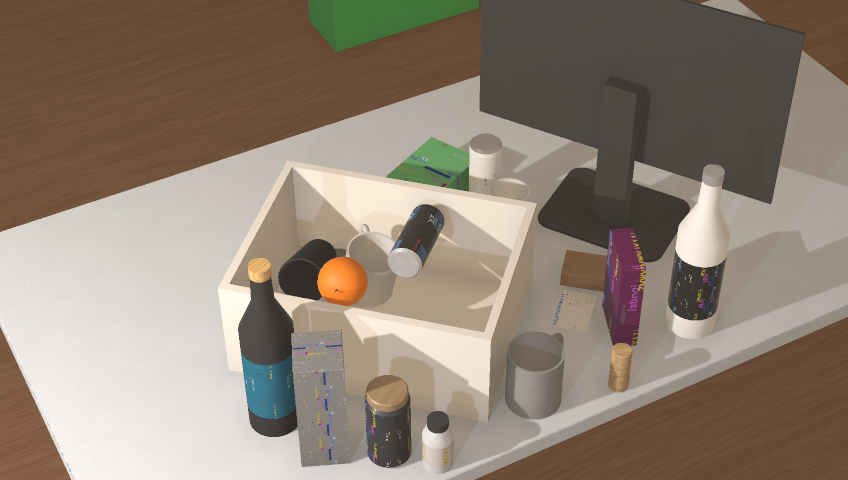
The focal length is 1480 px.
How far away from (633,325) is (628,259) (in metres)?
0.118

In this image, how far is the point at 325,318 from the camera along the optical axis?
2.094 meters

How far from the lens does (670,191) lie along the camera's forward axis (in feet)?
8.305

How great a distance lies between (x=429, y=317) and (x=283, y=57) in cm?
216.8

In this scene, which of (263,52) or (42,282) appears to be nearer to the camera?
(42,282)

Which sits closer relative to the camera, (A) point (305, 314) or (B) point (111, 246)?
(A) point (305, 314)

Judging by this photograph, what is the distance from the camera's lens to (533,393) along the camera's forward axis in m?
2.113

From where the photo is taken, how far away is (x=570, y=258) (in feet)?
7.765

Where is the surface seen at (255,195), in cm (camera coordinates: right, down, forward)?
(-28.7, -7.6, 253.0)

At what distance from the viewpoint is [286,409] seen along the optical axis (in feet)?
6.885

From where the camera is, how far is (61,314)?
7.602ft

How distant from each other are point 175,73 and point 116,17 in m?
0.363

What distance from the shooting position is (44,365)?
2236mm

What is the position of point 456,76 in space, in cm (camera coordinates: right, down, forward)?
(9.3, -46.9, 425.3)

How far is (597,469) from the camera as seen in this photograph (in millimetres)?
3178

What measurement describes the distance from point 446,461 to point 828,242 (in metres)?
0.793

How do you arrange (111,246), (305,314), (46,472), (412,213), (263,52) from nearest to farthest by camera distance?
(305,314) → (412,213) → (111,246) → (46,472) → (263,52)
